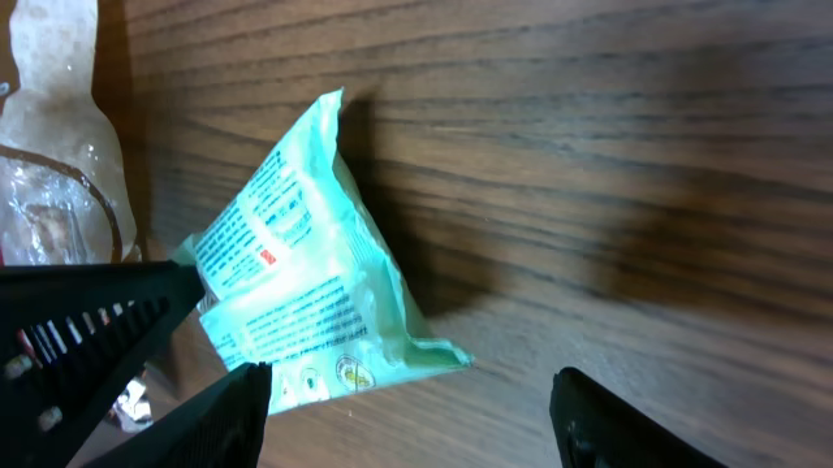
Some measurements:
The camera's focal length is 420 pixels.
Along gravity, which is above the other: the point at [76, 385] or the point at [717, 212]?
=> The point at [76, 385].
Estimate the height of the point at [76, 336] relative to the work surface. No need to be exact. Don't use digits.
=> Five centimetres.
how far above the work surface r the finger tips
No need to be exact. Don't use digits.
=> Four centimetres.
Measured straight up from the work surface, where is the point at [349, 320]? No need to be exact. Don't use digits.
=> Three centimetres.
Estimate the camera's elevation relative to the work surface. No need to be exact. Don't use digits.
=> Eleven centimetres.
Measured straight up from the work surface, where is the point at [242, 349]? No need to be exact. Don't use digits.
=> Two centimetres.
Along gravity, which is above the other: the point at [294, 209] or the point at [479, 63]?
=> The point at [294, 209].
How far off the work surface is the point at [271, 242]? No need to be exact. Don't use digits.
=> Two centimetres.
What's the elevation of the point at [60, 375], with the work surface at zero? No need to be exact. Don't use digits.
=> Six centimetres.
